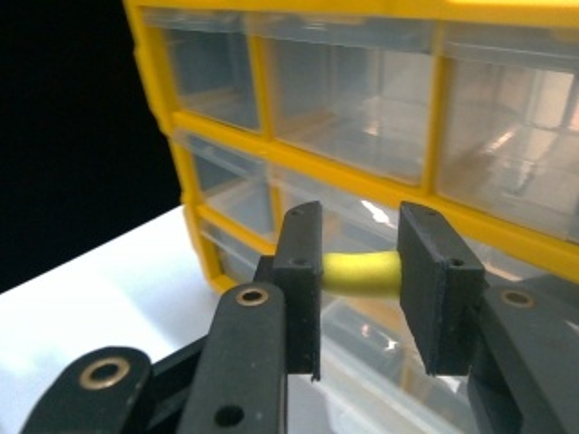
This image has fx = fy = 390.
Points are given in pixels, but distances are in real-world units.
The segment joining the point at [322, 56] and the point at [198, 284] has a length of 33.7cm.
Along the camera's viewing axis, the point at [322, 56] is 21.5cm out.
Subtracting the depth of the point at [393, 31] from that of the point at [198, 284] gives 30.9cm.
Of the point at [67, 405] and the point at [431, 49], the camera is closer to the point at [67, 405].
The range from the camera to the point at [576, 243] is 15.1cm.
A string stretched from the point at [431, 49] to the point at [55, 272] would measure 53.1cm.
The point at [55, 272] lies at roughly 52.7cm from the camera.
